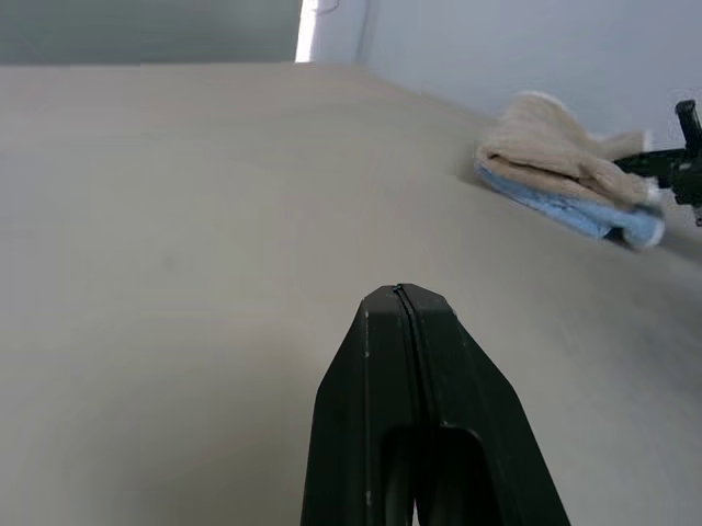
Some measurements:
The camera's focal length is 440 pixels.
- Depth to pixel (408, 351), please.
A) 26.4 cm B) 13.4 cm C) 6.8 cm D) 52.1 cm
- C
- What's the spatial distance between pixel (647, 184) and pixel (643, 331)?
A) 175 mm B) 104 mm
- A
